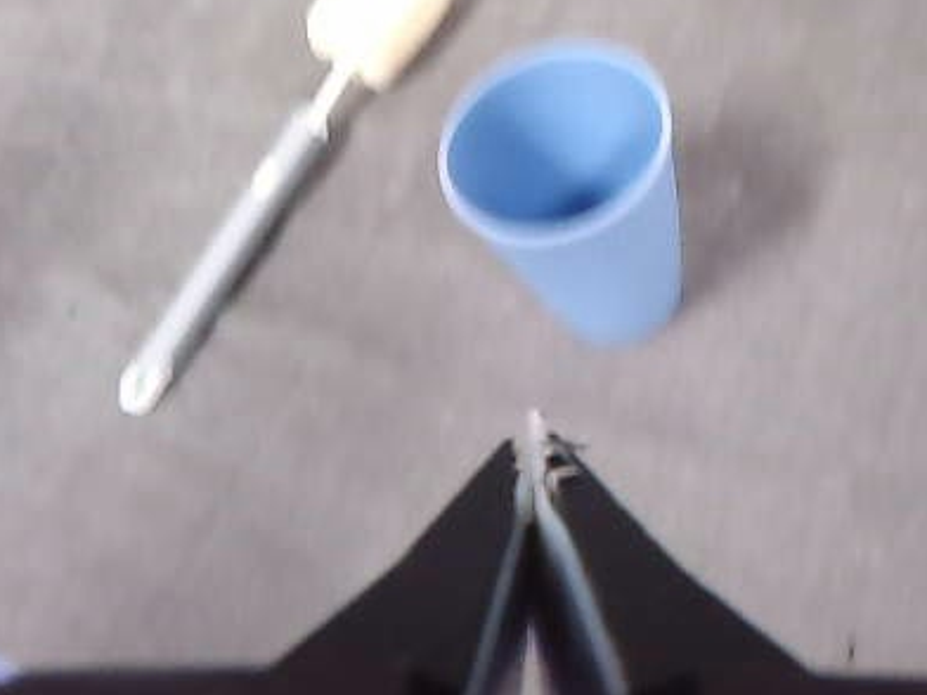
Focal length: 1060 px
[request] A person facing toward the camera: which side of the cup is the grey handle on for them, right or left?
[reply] Right
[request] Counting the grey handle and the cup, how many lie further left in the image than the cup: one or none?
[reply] One
